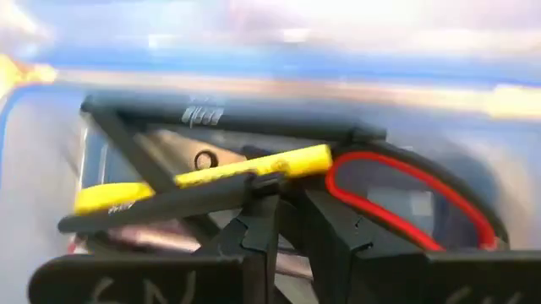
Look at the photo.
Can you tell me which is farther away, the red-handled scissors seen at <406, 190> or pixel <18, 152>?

pixel <18, 152>

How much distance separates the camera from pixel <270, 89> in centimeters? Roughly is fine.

12 centimetres

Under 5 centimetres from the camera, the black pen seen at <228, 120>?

no

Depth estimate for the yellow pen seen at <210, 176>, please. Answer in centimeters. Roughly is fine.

11 centimetres

